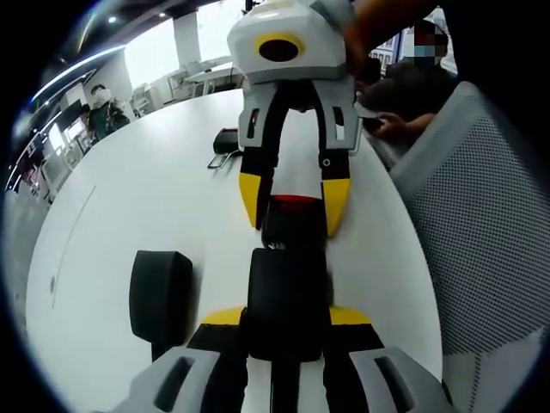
How far does the point at (380, 335) sit from the point at (161, 236)? Give it in centimeters. Roughly is fine.
=> 22
From the camera's point of view, is the point at (161, 236) or the point at (380, 335) farther away?
=> point at (161, 236)
Is the point at (178, 91) nearer to the camera than the point at (399, 328), or the other way round?
=> point at (399, 328)
In three-dimensional space, how far apart are the point at (361, 294) and the point at (156, 95)? Give it in centimeters. Roughly is fine.
=> 529
Which is farther from the spot the photo was taken from, the point at (189, 107) or the point at (361, 294)?
=> point at (189, 107)
